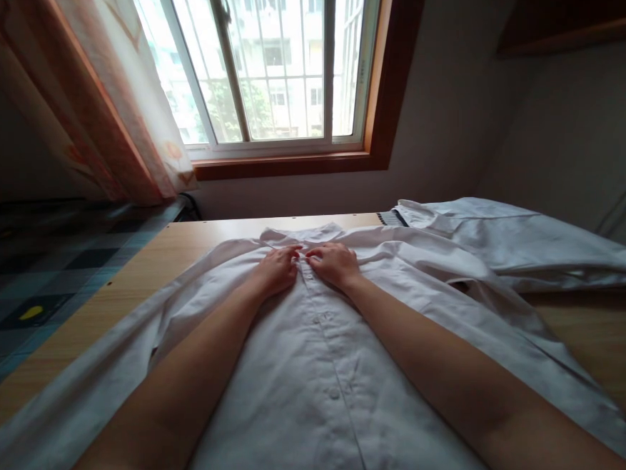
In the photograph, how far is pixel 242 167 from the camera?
3.535 feet

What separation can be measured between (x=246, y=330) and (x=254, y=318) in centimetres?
2.5

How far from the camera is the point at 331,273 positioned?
0.385m

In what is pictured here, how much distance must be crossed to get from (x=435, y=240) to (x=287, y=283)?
0.308 metres

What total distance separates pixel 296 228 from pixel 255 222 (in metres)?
0.128

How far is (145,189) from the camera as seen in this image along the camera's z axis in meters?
0.858

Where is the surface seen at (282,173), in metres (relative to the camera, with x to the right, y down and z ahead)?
(-0.155, -0.413, 1.125)

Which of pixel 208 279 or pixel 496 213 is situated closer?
pixel 208 279

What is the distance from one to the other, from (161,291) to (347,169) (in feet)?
3.493

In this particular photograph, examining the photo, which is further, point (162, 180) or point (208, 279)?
point (162, 180)

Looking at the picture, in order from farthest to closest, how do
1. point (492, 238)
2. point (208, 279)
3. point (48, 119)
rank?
point (48, 119)
point (492, 238)
point (208, 279)

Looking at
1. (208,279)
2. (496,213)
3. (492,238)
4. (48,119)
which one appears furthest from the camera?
(48,119)

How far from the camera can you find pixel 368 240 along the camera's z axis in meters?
0.519

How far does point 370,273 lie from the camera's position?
0.438 meters

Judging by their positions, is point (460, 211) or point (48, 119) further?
point (48, 119)

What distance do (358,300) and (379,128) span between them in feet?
3.339

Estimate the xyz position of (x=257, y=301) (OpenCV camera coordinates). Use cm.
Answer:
(-8.3, 13.0, 33.8)

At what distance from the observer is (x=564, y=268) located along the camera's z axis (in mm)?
386

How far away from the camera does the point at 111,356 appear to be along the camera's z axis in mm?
270

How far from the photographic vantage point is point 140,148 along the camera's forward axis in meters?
0.785

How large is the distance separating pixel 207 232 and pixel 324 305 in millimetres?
417

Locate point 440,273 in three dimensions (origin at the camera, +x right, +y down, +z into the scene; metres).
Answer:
(0.214, 0.086, 0.395)

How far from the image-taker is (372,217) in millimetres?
652
